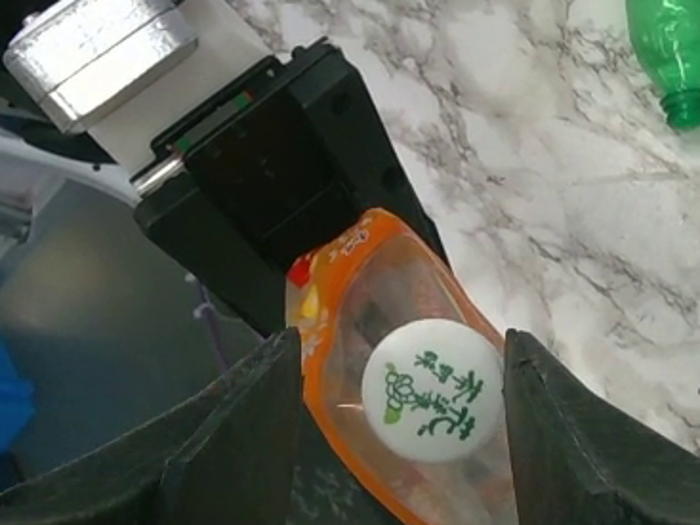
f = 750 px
Operator: In image pixels, stepping by dx = x of the slim green bottle at <676, 23> minus x of the small white cap at <433, 377> moves you which way, left or right?
Robot: Right.
Operator: If objects were handed over in order from the top of the image to the bottom, which of the slim green bottle at <676, 23> or the small white cap at <433, 377> would be handed over first?
Robot: The slim green bottle.
Operator: Pushing it away from the image centre, which direction does the slim green bottle at <676, 23> go: left or right?
Robot: Right.
Operator: If depth is the z coordinate along the optical axis, pointing away from the lens, is the depth of the slim green bottle at <676, 23> lower than that of the small white cap at <433, 377>?
Robot: No.
Operator: If both were the same real size, which would look bigger in the photo: the slim green bottle at <676, 23> or the small white cap at <433, 377>?
Robot: The small white cap.
